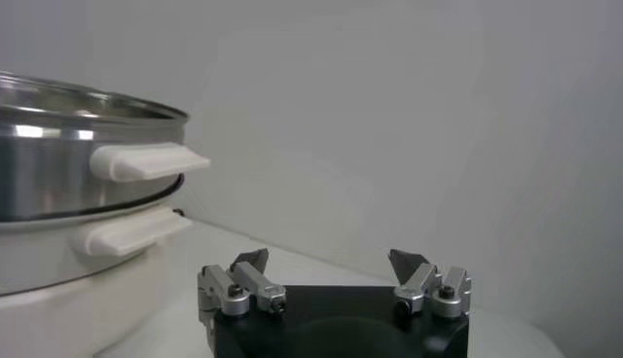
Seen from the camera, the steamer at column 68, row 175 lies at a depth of 22 centimetres.
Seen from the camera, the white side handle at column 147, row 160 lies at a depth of 24 centimetres.
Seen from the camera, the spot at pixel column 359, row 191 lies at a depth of 54 centimetres.
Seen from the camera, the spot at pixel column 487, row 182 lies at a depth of 49 centimetres.
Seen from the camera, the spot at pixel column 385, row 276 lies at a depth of 56 centimetres.
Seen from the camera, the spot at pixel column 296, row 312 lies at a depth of 14 centimetres.
